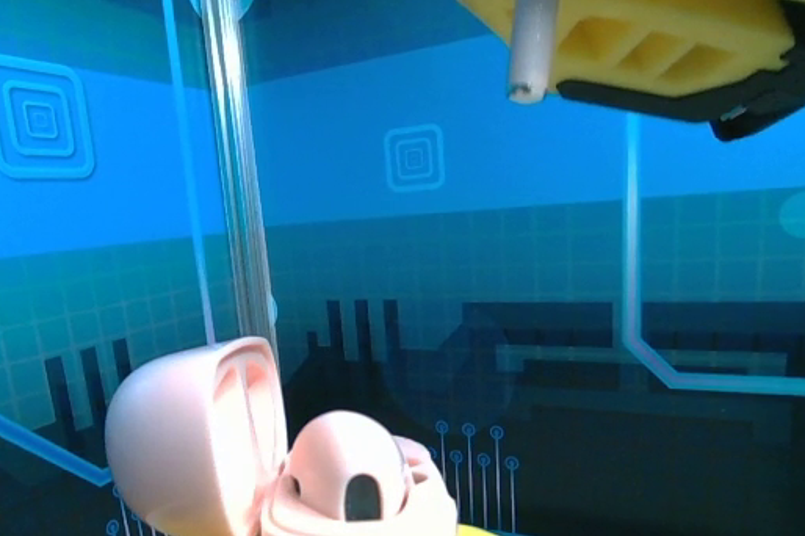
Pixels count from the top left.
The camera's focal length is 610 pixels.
### For a two-finger grasp, how wide is the earbud seen at (346, 467)? Measure in centimetres.
1.3 cm.

### How far into the scene is the earbud seen at (346, 467), counting from the camera?
1. 6.2 cm 2. 3.6 cm
1

